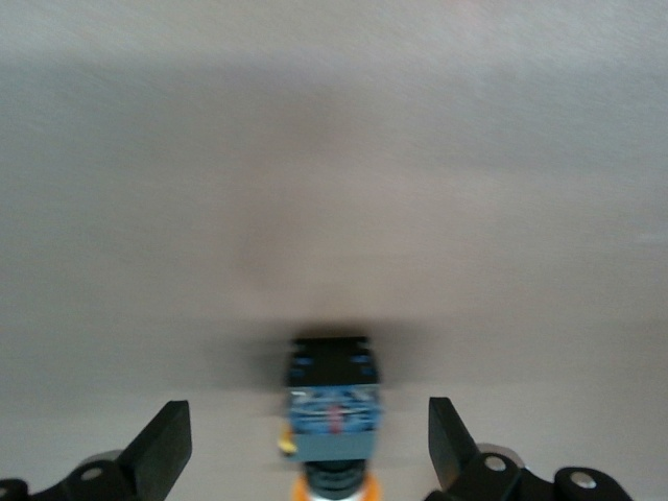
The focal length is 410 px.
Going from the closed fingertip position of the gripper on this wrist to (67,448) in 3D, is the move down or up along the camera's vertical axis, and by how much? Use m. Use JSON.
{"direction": "down", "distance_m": 0.029}

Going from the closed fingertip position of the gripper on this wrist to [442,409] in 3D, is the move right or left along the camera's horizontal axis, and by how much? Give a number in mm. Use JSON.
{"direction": "right", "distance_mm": 47}

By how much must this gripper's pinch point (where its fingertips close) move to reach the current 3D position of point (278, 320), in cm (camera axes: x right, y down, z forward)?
(-1.4, -3.5, 0.1)

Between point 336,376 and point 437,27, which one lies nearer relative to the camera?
point 437,27

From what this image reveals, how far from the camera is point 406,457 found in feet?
0.66

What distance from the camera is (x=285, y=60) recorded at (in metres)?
0.12

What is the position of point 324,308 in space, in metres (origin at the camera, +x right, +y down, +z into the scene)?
(-0.005, 0.022, 0.164)

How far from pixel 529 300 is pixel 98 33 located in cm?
17.9

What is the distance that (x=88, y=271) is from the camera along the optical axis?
0.499ft

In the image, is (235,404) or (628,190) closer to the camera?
(628,190)

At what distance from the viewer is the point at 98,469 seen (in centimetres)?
10.4

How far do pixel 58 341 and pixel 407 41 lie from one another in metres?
0.17

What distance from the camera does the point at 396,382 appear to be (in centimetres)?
18.2

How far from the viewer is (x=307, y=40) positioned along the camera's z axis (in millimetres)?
123

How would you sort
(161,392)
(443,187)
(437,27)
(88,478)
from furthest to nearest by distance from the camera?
(161,392) → (443,187) → (437,27) → (88,478)

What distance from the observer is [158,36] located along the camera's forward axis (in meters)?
0.12

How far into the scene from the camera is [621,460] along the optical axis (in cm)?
20.9

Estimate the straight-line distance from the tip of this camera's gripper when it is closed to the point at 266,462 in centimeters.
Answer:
5.9

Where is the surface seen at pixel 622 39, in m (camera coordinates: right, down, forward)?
(0.090, -0.068, 0.127)

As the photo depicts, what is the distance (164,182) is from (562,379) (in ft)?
0.62

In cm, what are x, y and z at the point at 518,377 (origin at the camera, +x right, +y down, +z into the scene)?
(8.2, 5.6, 18.3)

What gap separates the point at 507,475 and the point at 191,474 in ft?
0.53

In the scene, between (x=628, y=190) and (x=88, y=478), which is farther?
(x=628, y=190)

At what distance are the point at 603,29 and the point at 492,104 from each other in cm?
3.9

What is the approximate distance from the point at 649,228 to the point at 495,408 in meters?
0.10

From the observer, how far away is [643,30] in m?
0.13

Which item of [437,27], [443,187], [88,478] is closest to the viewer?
[88,478]
